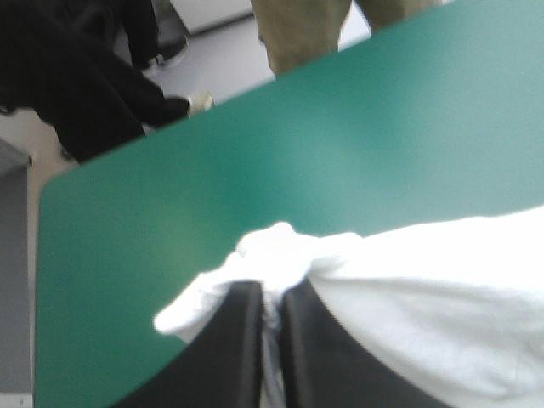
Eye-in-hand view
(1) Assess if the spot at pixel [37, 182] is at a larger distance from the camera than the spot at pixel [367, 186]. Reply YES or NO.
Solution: YES
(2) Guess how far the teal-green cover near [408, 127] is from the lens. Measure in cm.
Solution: Maybe 53.9 centimetres.
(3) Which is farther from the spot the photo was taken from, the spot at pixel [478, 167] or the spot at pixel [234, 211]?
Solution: It would be the spot at pixel [234, 211].
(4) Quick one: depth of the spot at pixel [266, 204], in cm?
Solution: 55.1 centimetres.
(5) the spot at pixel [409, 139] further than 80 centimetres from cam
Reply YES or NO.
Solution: NO
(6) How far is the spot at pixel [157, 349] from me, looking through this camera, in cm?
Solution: Its depth is about 50.2 centimetres.
